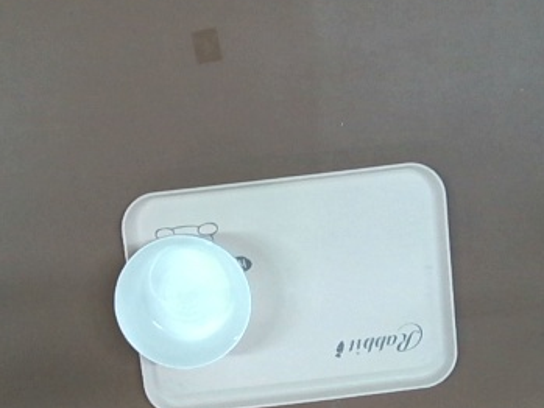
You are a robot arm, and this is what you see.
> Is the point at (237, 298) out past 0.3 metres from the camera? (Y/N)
Y
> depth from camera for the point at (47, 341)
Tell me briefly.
It's about 0.569 metres away.
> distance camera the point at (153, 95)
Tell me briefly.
0.561 metres from the camera.
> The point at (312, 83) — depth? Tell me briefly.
0.571 metres, roughly.
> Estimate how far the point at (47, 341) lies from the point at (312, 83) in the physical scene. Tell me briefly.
approx 0.355 metres
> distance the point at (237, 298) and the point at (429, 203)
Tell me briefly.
Around 0.203 metres, point to point.
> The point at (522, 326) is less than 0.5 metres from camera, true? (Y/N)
N
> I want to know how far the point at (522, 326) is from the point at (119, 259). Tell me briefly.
~0.399 metres
